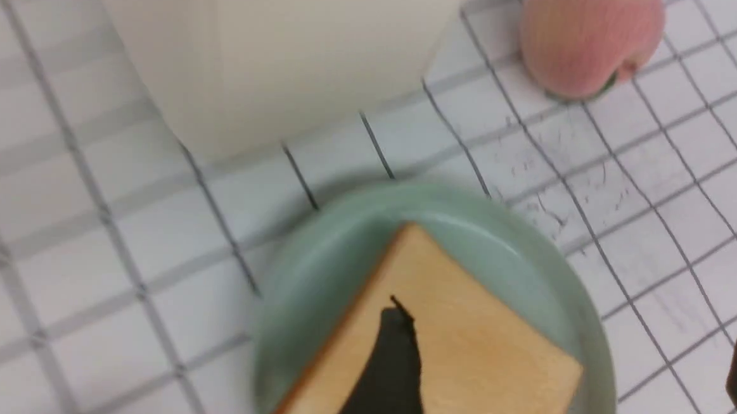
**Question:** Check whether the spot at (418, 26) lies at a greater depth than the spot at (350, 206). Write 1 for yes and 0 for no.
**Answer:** 0

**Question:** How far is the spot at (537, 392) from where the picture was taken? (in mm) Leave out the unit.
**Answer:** 277

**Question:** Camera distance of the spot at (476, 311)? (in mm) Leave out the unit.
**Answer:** 283

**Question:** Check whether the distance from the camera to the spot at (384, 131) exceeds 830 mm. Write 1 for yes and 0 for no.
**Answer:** 0

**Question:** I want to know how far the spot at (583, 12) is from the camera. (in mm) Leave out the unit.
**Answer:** 325

